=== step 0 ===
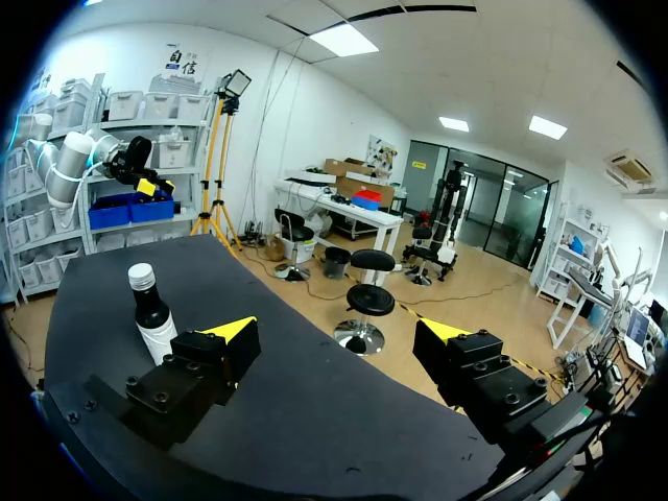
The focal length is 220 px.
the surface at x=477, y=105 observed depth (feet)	7.6
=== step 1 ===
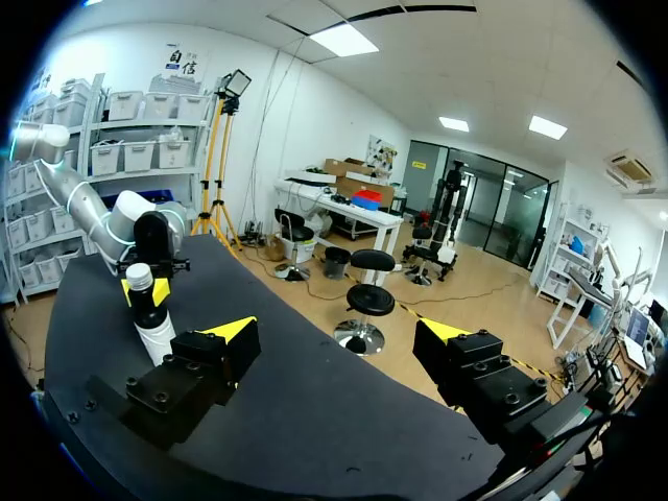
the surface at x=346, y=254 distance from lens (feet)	7.3
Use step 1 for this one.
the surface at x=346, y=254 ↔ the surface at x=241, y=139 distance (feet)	5.8
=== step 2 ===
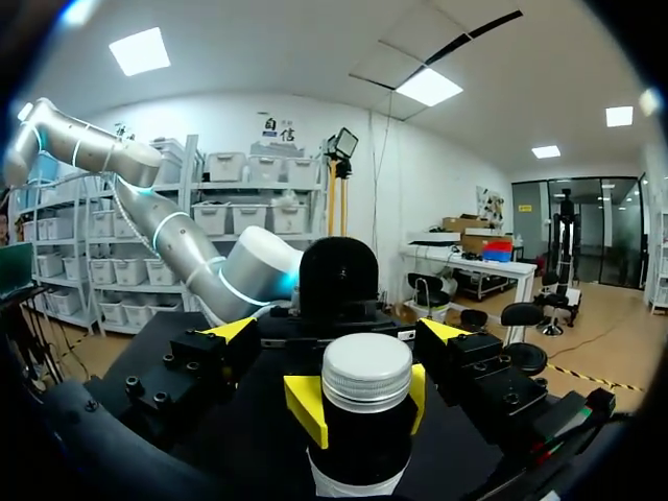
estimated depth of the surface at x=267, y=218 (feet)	5.5
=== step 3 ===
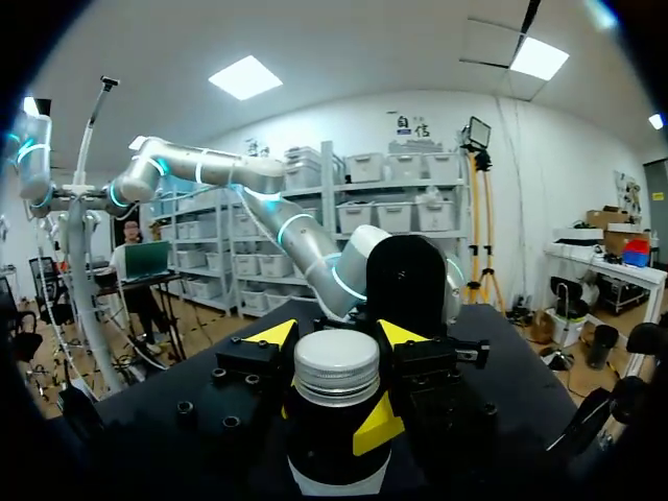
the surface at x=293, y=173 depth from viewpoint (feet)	6.3
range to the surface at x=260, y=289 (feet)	7.4
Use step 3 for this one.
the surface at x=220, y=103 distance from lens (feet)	6.7
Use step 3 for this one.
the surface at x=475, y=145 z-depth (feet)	4.3
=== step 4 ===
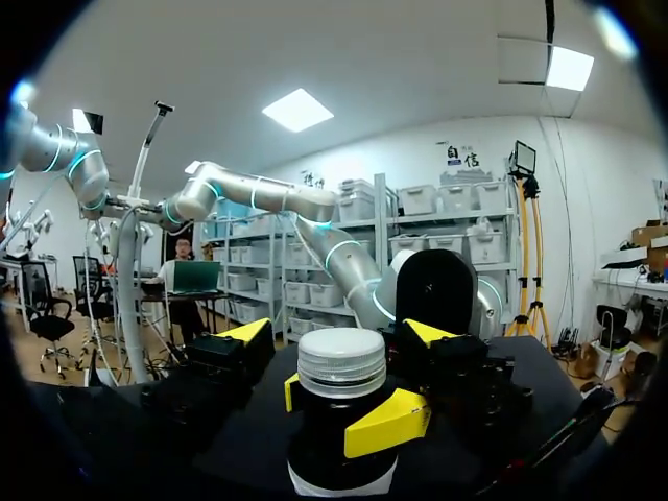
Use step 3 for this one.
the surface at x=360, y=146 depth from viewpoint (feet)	7.4
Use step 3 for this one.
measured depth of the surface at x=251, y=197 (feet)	1.8
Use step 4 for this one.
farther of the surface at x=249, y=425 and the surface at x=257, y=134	surface at x=257, y=134
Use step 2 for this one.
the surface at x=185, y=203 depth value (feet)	4.5
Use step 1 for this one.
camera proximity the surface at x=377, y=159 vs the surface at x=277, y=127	surface at x=277, y=127
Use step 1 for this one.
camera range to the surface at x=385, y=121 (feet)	13.4
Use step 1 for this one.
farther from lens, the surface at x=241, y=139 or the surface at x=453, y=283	surface at x=453, y=283
